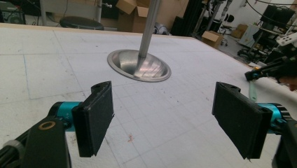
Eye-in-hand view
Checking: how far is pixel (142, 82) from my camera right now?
Somewhere near 29.5 cm.
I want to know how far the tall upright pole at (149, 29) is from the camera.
Approximately 30.7 cm.
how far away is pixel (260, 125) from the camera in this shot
About 6.5 cm.
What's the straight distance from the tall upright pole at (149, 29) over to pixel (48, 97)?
Roughly 21.5 cm.
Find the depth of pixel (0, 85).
That's 19.9 cm.
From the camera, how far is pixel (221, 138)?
22.2 cm.
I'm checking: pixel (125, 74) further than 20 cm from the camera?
Yes.
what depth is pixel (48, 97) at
I'd estimate 20.3 cm.
